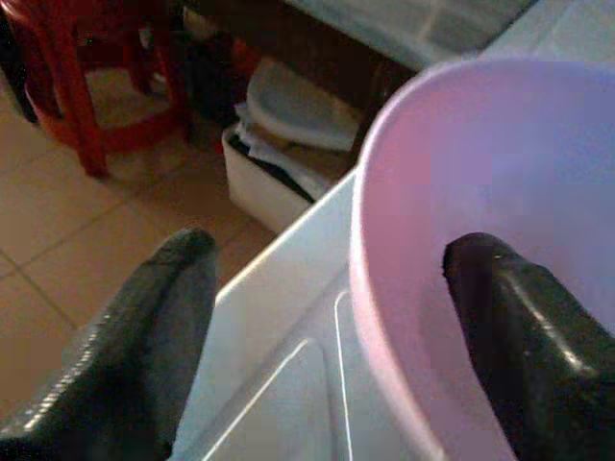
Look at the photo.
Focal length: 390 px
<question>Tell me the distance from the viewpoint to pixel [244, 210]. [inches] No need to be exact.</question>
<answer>It's about 40 in away.</answer>
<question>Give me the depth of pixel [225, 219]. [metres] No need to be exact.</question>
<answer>Looks like 0.99 m.</answer>
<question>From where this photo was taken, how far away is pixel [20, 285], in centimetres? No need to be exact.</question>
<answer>That's 83 cm.</answer>
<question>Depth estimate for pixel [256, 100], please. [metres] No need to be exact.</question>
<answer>Close to 0.86 m.</answer>
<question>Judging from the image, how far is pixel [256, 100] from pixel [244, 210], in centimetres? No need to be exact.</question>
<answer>I'd say 29 cm.</answer>
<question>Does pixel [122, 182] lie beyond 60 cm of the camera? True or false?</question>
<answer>True.</answer>
